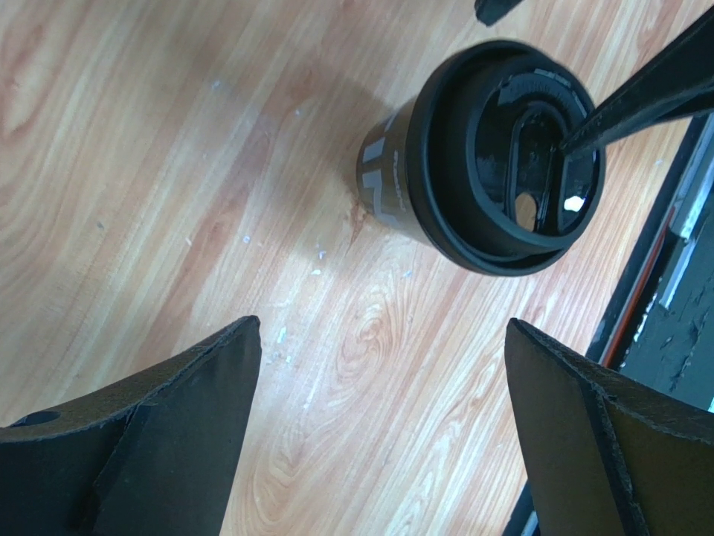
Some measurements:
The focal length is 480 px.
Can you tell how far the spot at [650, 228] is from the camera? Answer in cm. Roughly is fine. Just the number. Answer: 35
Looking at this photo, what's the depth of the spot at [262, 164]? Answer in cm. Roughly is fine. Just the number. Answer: 25
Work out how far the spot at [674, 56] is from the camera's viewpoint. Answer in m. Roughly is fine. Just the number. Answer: 0.12
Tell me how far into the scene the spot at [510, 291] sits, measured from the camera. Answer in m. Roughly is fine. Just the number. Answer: 0.31
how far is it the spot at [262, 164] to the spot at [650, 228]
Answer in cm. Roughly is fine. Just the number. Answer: 29
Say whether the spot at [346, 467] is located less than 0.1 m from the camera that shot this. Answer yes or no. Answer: no
